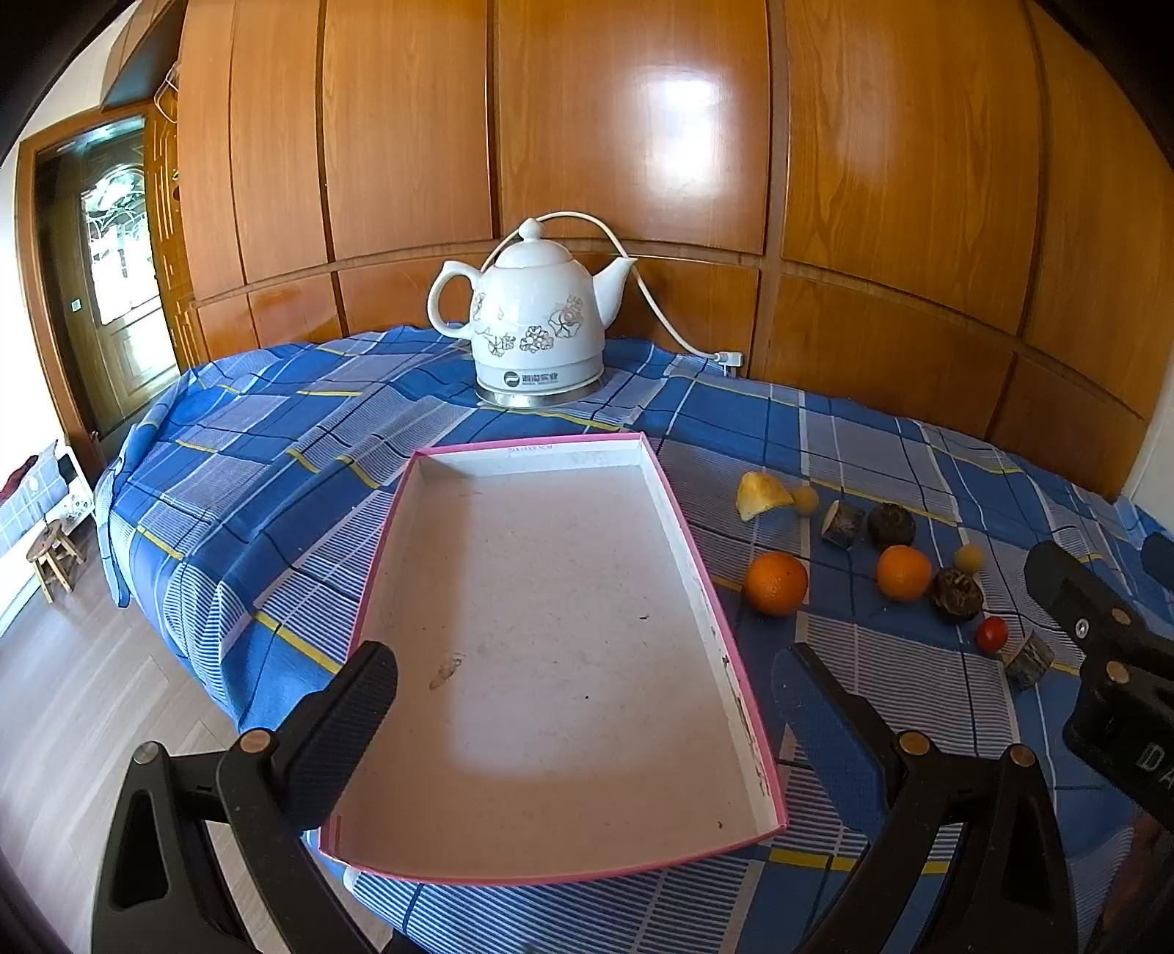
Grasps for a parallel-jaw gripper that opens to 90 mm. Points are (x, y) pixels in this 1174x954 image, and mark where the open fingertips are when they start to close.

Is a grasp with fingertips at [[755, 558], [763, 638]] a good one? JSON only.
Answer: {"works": true}

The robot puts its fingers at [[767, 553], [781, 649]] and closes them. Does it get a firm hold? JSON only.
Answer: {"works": true}

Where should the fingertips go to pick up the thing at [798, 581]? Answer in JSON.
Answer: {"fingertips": [[732, 597], [809, 594]]}

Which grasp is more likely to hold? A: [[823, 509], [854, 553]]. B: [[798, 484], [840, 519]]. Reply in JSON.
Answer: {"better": "A", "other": "finger_hits_object"}

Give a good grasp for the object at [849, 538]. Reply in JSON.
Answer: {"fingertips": [[820, 513], [858, 547]]}

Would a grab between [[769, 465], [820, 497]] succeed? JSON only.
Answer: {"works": false, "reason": "slips"}

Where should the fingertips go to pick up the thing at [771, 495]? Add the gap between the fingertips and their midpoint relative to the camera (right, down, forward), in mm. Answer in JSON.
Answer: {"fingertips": [[723, 496], [828, 505]], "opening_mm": 90, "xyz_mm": [151, -9, 326]}

